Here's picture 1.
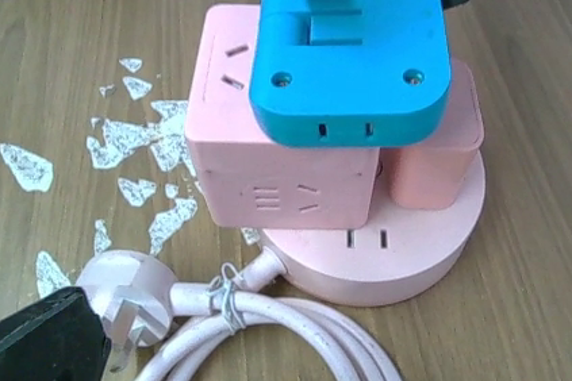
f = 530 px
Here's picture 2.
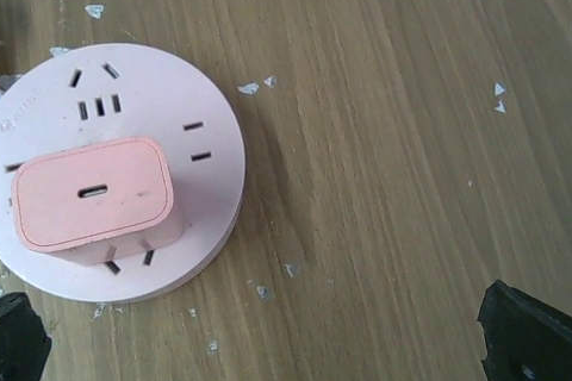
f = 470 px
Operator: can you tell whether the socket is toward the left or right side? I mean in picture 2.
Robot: left
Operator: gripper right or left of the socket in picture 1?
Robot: left
